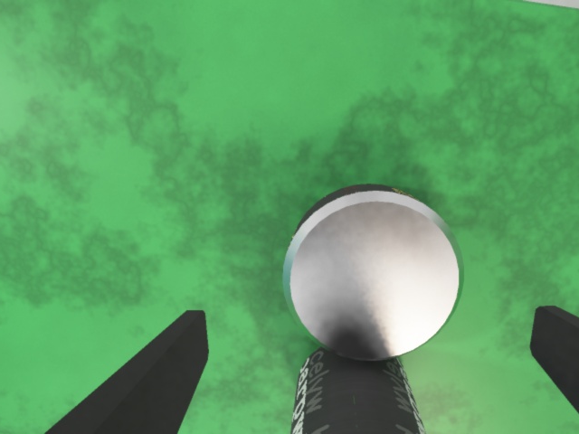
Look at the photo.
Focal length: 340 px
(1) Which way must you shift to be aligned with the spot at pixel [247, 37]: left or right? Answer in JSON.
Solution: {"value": "left"}
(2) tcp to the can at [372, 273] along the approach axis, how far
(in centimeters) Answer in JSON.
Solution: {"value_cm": 4.8}
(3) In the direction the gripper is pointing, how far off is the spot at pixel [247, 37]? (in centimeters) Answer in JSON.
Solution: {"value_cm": 8.7}
